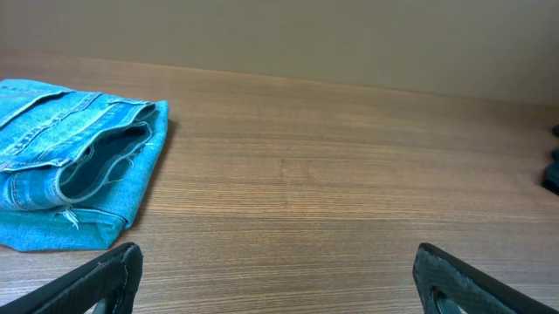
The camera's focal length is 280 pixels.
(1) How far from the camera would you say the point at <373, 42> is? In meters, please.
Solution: Close to 0.581 meters.
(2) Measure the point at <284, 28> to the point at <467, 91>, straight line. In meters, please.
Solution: ~0.475 meters
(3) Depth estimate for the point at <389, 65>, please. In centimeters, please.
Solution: Around 61.8 centimeters.
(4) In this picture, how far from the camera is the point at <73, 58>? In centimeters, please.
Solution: It's about 52.2 centimeters away.
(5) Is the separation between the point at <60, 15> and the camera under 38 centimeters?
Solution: No
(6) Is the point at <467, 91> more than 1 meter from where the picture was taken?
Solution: No
